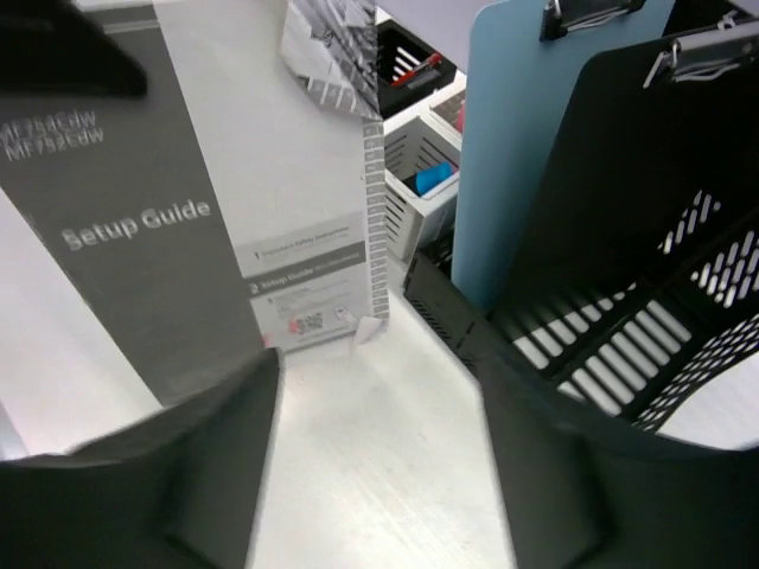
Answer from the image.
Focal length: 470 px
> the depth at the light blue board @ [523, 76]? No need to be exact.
The camera is 12 in from the light blue board @ [523, 76].
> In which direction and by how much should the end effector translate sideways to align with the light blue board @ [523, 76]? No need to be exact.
4 in to the right to line up with the light blue board @ [523, 76].
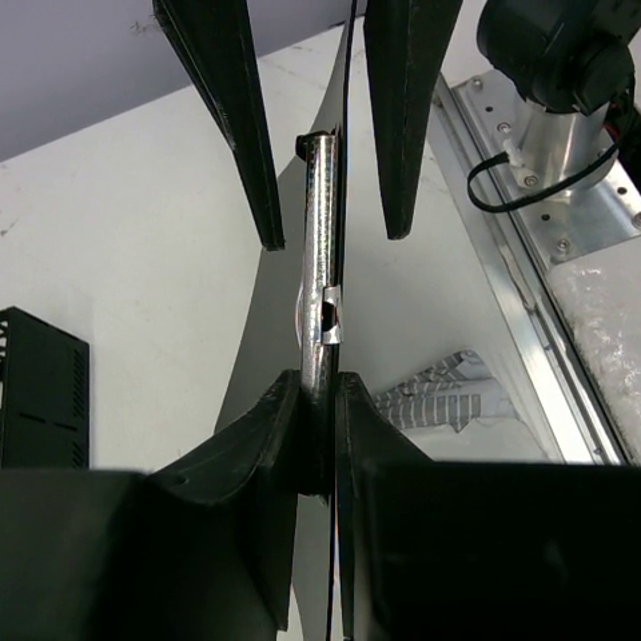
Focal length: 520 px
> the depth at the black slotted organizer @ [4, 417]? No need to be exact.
The camera is 14 in from the black slotted organizer @ [4, 417].
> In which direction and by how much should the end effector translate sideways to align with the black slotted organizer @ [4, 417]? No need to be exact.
9 in to the left to line up with the black slotted organizer @ [4, 417].
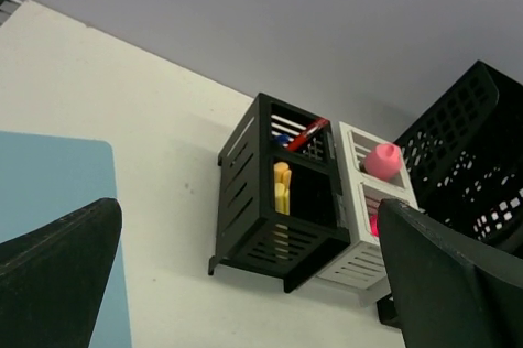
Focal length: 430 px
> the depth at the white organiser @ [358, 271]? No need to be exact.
The camera is 20 in from the white organiser @ [358, 271].
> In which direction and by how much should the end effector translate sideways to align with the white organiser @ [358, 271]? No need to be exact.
5 in to the right to line up with the white organiser @ [358, 271].
